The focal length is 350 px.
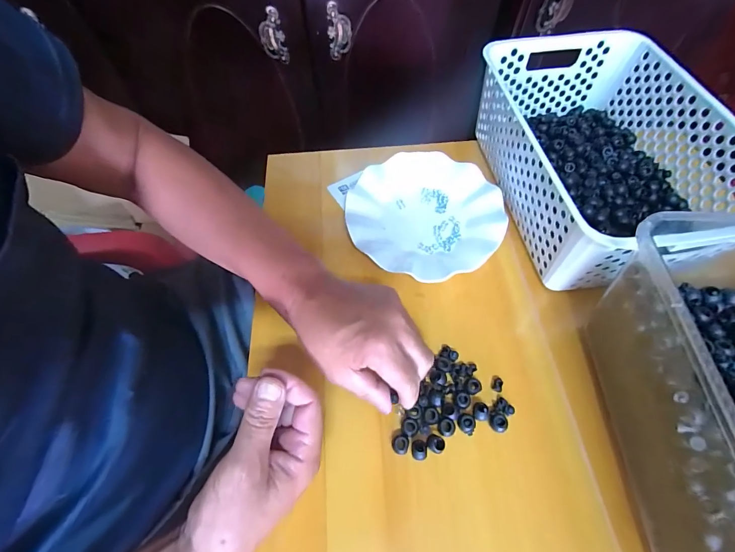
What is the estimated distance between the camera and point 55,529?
0.732 feet

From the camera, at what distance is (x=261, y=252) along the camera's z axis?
30.4 centimetres

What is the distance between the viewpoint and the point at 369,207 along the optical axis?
1.414 ft

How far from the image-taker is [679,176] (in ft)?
1.30

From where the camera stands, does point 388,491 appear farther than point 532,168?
No

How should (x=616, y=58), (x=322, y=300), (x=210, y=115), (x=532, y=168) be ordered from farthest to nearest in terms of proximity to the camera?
(x=210, y=115) → (x=616, y=58) → (x=532, y=168) → (x=322, y=300)

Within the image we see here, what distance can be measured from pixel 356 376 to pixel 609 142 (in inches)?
17.15

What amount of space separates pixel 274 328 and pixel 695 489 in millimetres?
344

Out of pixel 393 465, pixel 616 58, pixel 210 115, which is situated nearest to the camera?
pixel 393 465

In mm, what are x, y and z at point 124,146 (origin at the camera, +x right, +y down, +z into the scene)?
(-204, -109, 296)

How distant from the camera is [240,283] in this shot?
453mm

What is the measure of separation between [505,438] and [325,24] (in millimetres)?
662

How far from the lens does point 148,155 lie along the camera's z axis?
309 millimetres

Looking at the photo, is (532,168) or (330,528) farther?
(532,168)

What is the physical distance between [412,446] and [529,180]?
11.03 inches

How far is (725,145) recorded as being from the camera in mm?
352

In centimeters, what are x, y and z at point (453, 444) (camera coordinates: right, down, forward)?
(7.8, 15.2, 31.6)

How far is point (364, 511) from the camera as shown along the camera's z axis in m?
0.30

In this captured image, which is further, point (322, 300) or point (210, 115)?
point (210, 115)

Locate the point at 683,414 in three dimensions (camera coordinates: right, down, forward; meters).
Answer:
(0.202, 0.088, 0.224)

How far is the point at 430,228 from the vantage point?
42.3 cm

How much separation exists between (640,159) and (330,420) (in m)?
0.47

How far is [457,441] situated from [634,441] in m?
0.14
